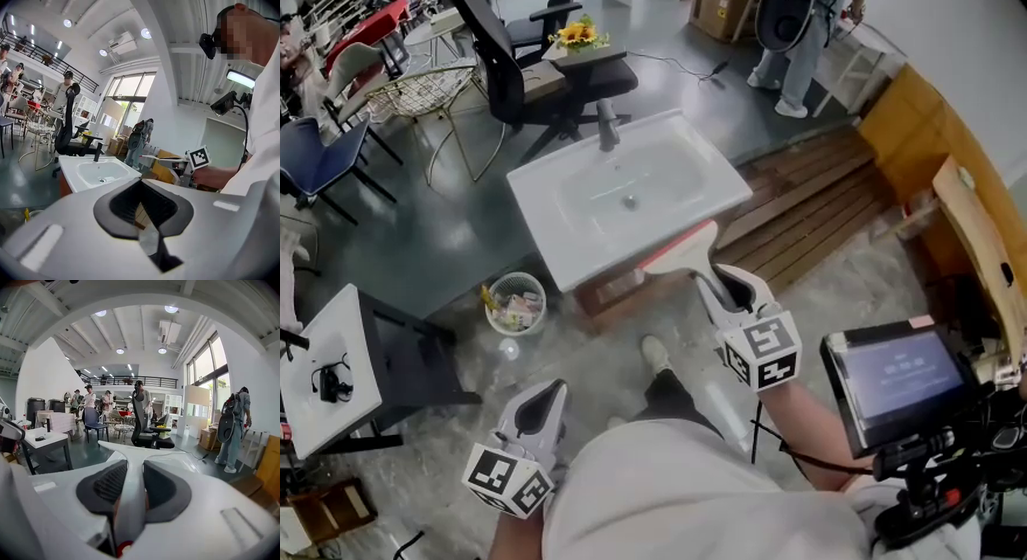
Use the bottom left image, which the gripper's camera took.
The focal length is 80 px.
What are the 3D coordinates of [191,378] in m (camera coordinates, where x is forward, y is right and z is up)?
(4.695, 3.481, 2.778)

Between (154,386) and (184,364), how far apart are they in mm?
2706

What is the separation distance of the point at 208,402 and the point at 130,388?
4917 millimetres

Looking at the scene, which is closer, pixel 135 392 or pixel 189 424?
pixel 135 392

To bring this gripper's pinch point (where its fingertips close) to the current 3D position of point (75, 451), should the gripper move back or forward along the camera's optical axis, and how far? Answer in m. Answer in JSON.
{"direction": "forward", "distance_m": 1.174}

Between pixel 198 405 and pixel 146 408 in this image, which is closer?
pixel 146 408

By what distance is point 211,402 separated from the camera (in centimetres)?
278.2

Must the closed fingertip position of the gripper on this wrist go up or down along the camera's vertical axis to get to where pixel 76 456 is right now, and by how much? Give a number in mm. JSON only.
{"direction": "down", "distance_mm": 582}

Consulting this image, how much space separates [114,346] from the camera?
5.053m

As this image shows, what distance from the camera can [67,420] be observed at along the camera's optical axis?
56.80 inches

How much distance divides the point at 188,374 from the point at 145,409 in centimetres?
513.3

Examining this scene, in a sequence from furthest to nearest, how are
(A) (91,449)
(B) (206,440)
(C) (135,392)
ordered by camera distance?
1. (B) (206,440)
2. (A) (91,449)
3. (C) (135,392)

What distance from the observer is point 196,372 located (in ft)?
13.054

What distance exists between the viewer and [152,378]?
5977 millimetres

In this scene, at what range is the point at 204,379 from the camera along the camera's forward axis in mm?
3198

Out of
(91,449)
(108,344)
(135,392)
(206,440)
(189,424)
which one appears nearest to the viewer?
(135,392)

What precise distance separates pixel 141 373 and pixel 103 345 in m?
3.757

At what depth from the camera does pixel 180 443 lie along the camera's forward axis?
237.2cm

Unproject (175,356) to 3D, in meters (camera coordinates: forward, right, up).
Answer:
(5.444, 2.903, 5.090)

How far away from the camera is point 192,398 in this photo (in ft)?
8.747

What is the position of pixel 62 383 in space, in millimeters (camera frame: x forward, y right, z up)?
(2719, -3537, 1668)

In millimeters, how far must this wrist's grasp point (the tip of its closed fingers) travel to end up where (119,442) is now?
2047

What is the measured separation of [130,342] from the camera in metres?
4.642

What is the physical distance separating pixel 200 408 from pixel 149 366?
4941 millimetres

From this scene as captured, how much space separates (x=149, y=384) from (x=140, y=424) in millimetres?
5790

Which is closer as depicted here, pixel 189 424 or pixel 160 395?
pixel 189 424

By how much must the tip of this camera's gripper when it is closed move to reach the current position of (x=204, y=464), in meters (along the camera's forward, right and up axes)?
(1.139, 1.249, -0.787)
